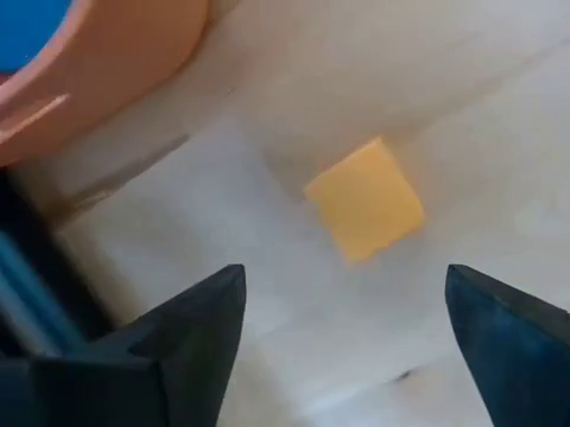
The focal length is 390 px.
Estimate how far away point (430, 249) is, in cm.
15.7
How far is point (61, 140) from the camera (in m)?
0.15
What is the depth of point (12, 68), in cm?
15.8
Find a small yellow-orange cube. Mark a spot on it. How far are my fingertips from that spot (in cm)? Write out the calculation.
Where the fingertips would meet: pixel (350, 283), depth ~ 11.0 cm
Small yellow-orange cube: pixel (365, 214), depth ~ 12.7 cm
Ahead = object depth - fingertip depth = 12.7 - 11.0 = 1.7 cm
Right of the fingertips ~ 0.6 cm
Down from the fingertips ~ -2.0 cm
Total distance = sqrt(ahead**2 + right**2 + down**2) = sqrt(1.7**2 + 0.6**2 + (-2.0)**2) = 2.7 cm
